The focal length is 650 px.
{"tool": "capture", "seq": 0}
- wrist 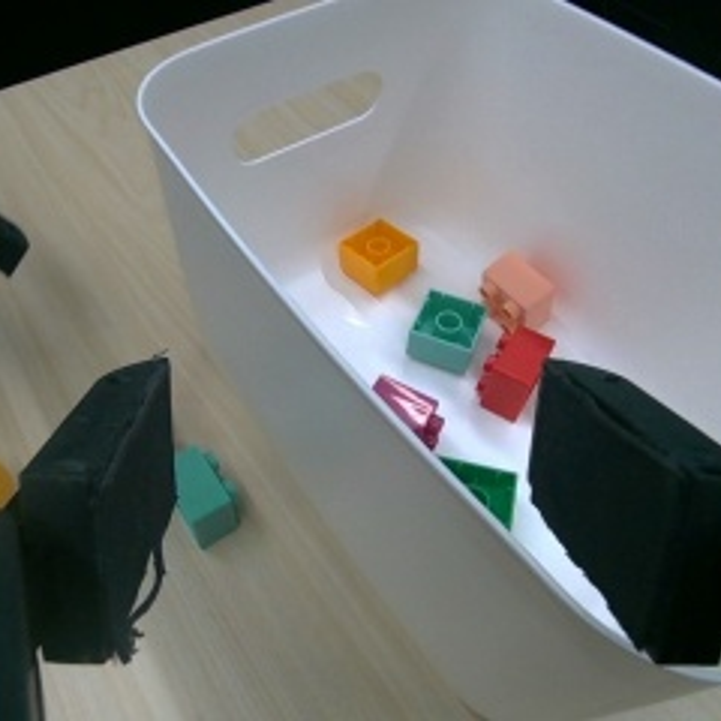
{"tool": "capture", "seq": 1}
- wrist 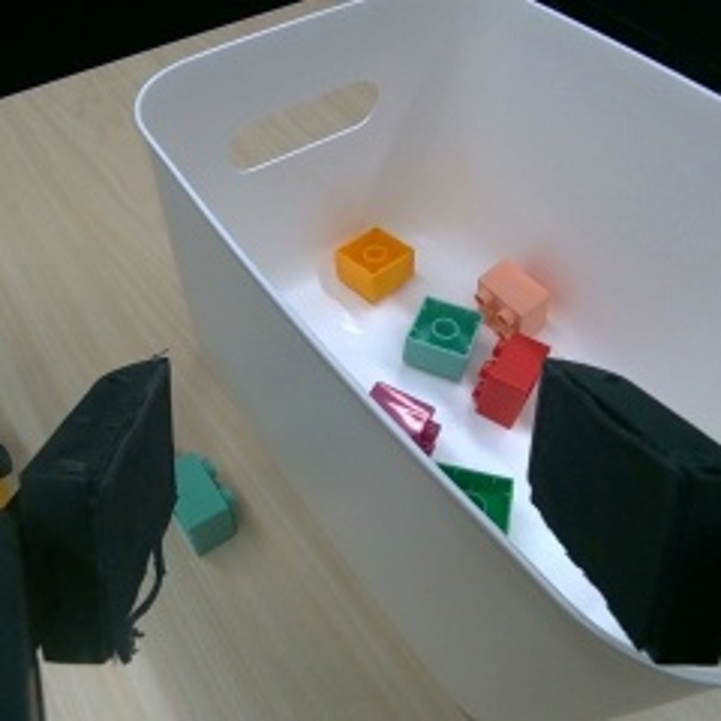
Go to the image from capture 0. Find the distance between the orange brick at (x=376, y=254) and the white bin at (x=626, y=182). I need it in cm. 13 cm.
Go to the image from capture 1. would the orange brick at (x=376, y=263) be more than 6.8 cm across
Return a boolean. False
